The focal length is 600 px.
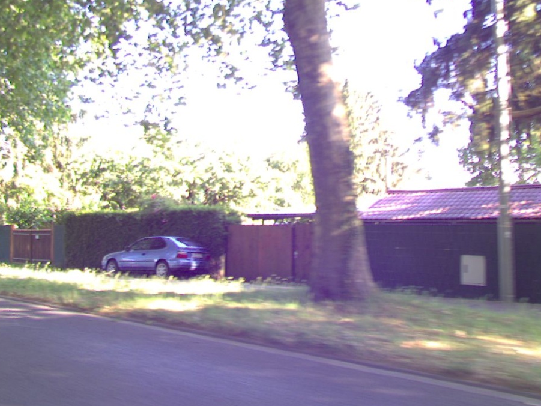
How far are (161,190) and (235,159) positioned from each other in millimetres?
3419

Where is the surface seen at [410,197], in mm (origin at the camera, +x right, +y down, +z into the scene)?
(4736, -173, 20138)

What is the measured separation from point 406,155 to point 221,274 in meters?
7.90

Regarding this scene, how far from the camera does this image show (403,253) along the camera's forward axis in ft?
50.2

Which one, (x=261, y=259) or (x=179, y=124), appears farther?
(x=261, y=259)

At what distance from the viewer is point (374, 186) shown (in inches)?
2410

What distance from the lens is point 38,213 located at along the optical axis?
31716 millimetres

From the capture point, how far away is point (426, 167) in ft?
49.9

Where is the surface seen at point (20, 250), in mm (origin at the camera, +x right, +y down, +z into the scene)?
(-12058, 2222, 29163)

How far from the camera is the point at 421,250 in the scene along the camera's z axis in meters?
15.0

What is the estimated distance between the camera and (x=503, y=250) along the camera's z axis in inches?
509

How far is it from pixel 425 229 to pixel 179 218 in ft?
31.3

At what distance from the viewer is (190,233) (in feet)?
68.3

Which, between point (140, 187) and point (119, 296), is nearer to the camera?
point (119, 296)

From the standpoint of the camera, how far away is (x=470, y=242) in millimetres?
14096

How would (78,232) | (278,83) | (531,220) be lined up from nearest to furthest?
(278,83)
(531,220)
(78,232)

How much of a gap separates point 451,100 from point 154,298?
26.3 ft

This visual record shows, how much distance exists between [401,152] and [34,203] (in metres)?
23.5

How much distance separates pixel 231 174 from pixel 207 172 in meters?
1.62

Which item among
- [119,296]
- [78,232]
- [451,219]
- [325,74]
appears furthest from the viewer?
[78,232]

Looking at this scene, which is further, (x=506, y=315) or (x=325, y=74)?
(x=506, y=315)

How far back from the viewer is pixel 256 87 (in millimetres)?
14195

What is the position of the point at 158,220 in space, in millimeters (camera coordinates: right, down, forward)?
(-4101, 637, 22013)
